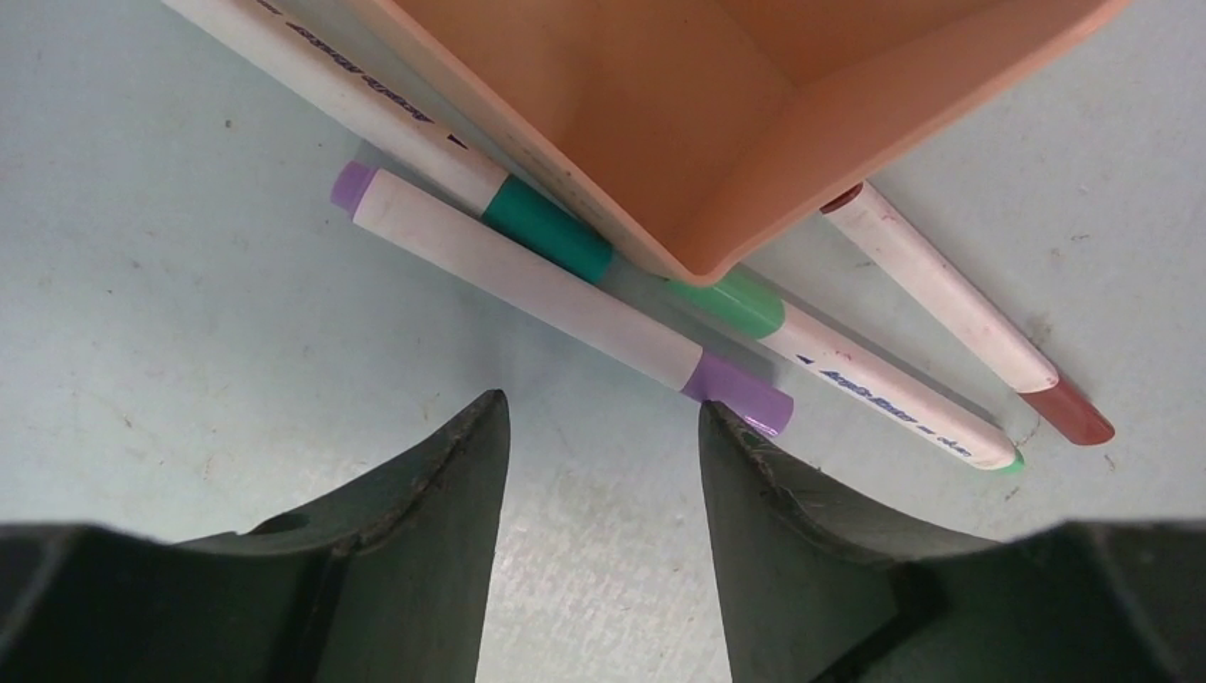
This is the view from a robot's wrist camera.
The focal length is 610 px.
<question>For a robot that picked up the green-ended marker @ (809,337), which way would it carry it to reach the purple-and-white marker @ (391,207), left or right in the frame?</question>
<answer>Left</answer>
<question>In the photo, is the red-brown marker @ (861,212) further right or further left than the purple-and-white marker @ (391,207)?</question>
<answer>Right</answer>
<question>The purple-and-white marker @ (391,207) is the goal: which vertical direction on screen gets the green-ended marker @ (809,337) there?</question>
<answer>Up</answer>
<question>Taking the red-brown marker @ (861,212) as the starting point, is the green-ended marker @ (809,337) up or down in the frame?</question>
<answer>Down</answer>
